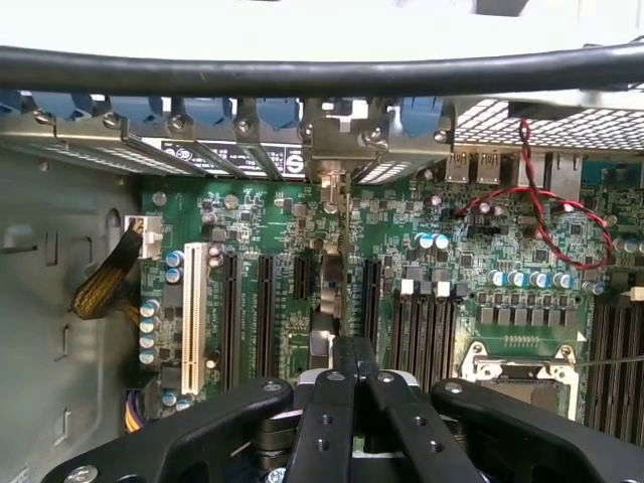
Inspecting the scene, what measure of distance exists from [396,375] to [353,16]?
0.096 metres

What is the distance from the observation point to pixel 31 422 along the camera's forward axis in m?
0.157

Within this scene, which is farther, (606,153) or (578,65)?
(606,153)

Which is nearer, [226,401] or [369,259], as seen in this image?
[226,401]

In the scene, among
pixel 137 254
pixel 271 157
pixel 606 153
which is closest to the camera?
pixel 271 157

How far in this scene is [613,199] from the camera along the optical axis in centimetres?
23.9

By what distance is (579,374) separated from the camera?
0.244 metres

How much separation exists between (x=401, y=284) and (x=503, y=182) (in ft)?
0.267

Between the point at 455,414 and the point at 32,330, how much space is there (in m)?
0.159

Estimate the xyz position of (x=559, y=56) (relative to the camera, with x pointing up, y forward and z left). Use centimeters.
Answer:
(3.7, 7.6, -4.7)

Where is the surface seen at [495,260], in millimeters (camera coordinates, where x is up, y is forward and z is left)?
(-8, 238, -105)

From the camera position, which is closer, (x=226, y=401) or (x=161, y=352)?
(x=226, y=401)

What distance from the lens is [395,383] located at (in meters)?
0.113

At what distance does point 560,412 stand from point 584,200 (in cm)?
13.1

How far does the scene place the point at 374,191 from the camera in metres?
0.234

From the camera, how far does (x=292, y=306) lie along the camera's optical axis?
23.7 centimetres

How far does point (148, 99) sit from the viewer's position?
4.21 inches

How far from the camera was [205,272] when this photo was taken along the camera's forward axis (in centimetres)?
22.9

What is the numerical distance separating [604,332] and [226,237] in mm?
235

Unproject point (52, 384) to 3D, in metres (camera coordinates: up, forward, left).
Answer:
(-0.060, 0.169, 0.116)

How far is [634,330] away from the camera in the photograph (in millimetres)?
240

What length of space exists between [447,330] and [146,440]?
19.1cm

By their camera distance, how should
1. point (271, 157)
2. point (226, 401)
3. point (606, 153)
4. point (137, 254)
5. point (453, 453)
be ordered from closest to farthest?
point (453, 453)
point (226, 401)
point (271, 157)
point (137, 254)
point (606, 153)
